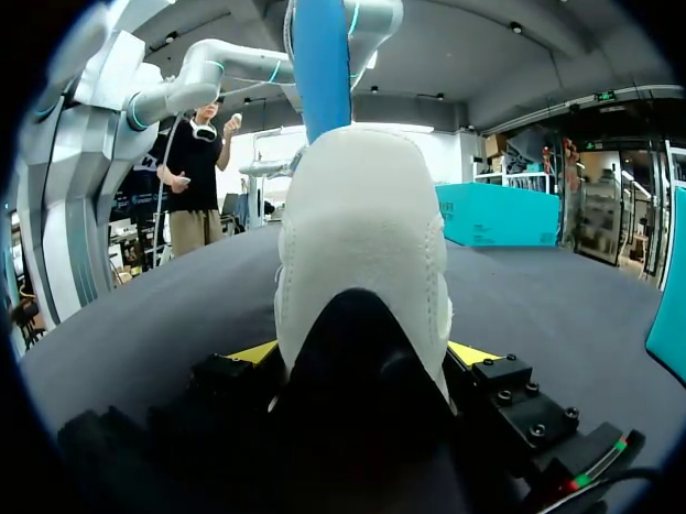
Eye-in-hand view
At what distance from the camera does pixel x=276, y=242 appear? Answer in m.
0.556 meters
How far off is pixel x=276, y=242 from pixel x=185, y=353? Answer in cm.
44.0 centimeters
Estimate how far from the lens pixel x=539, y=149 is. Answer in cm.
208.9 centimeters
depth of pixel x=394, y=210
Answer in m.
0.074 meters
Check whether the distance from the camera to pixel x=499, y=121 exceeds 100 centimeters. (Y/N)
Y
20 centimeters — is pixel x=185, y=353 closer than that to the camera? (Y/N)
Y
